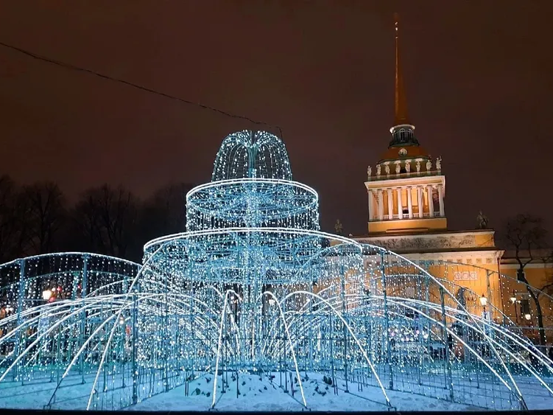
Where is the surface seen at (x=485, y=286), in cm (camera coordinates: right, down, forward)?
(1734, 654, 4447)

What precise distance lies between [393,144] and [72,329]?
45979 mm

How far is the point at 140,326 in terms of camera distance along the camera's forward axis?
13.6 meters

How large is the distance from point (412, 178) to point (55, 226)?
35335 mm

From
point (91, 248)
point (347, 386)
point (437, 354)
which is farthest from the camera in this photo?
point (91, 248)

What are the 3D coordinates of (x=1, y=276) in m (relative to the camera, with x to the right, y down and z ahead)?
(-14.81, 3.69, 28.66)

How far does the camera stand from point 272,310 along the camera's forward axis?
55.2ft

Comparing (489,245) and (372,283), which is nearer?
(372,283)

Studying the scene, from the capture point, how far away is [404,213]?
55.6m

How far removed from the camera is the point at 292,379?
471 inches

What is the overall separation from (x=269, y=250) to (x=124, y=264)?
21.0 m

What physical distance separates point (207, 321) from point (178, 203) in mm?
27444

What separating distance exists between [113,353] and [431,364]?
30.2 ft

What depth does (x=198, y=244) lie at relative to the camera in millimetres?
13178

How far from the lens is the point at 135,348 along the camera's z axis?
10.9m

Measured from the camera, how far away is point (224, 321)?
40.0 feet

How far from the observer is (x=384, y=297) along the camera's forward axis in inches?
487

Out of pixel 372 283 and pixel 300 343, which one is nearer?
pixel 300 343

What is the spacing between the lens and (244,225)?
54.8 feet

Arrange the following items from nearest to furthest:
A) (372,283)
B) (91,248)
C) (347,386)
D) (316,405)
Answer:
1. (316,405)
2. (347,386)
3. (372,283)
4. (91,248)

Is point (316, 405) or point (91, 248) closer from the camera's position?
point (316, 405)

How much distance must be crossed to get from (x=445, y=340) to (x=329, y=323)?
300 centimetres

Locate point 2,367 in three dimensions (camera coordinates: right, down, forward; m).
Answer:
(-10.21, 5.95, 19.81)
